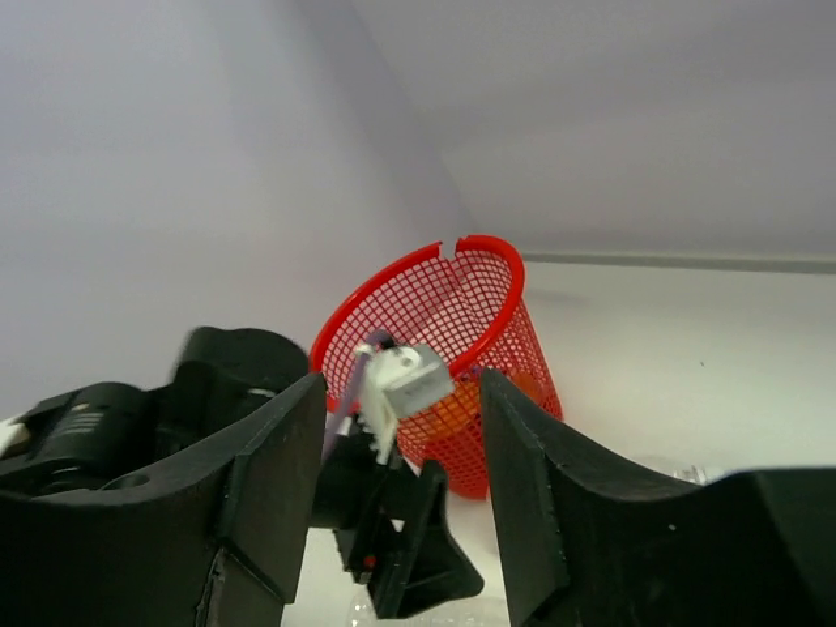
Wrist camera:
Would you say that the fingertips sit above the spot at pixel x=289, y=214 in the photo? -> No
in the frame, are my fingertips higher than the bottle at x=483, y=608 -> Yes
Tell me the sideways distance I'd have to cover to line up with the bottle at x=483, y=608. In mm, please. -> Right: 65 mm
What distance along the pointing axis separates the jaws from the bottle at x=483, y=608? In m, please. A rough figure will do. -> 0.02 m
